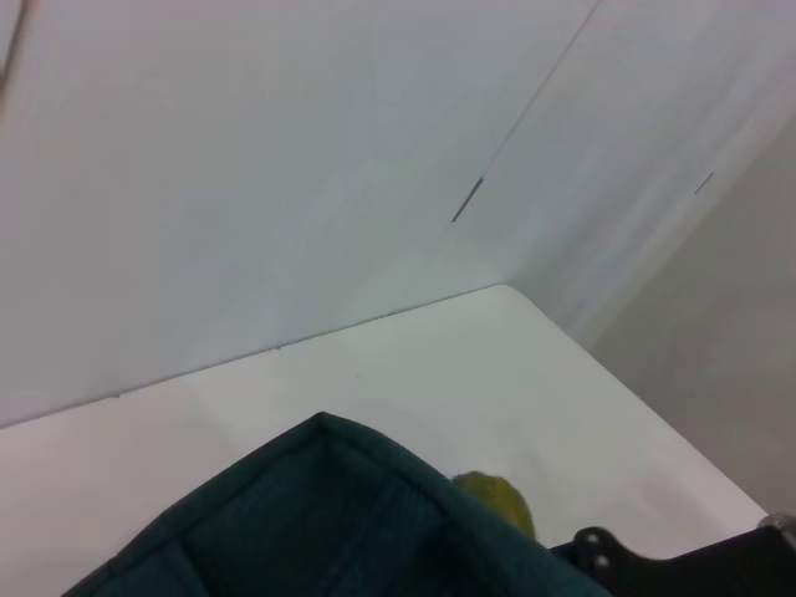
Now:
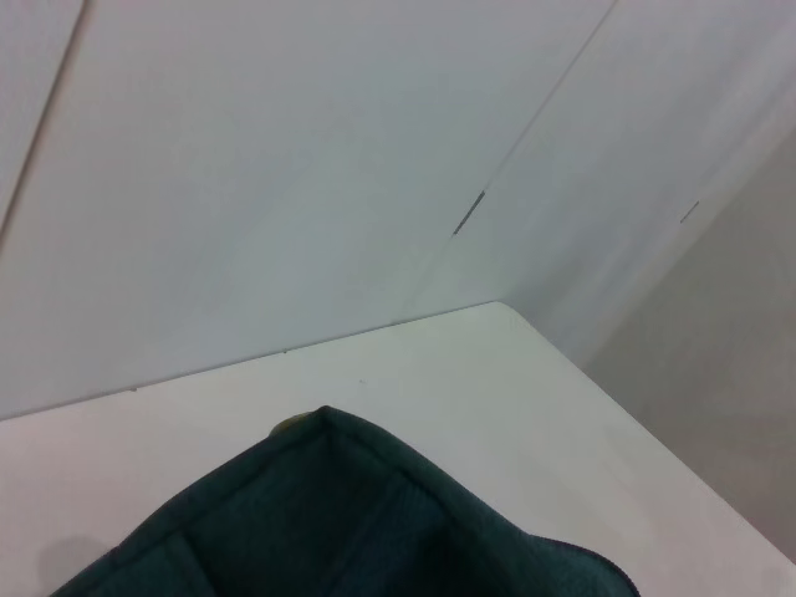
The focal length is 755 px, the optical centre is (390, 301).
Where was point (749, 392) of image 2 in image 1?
[761, 365]
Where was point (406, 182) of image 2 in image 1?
[397, 173]
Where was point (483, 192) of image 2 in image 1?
[480, 178]
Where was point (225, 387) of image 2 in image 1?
[215, 388]
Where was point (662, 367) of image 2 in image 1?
[672, 340]
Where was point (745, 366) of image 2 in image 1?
[757, 338]
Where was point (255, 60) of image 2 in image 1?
[225, 59]
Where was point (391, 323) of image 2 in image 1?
[389, 313]
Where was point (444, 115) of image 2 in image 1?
[435, 103]
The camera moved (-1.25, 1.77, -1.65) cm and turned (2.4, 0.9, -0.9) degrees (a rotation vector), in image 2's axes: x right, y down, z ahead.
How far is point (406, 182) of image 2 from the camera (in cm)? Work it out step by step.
Match in image 1: (397, 173)
Lens distortion: small
Corrected for the turn = (397, 173) rotated by (-2.4, -0.9, 0.9) degrees = (387, 205)
Parallax in y = 205 - 182 = 23 px
Pixels from centre = 205 - 301 = -96 px
Depth = (focal length × move down - pixels from centre × move ahead) / parallax = (755 × 1.77 - (-96) × (-1.65)) / 23 = (1336.35 - 158.4) / 23 = 1177.95 / 23 = 51.2 cm
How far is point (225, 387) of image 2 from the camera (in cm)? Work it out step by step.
Match in image 1: (215, 388)
Lens distortion: small
Corrected for the turn = (215, 388) rotated by (-2.4, -0.9, 0.9) degrees = (200, 418)
Parallax in y = 418 - 387 = 31 px
Pixels from centre = 418 - 301 = 117 px
Depth = (focal length × move down - pixels from centre × move ahead) / parallax = (755 × 1.77 - 117 × (-1.65)) / 31 = (1336.35 - (-193.05)) / 31 = 1529.4 / 31 = 49.3 cm
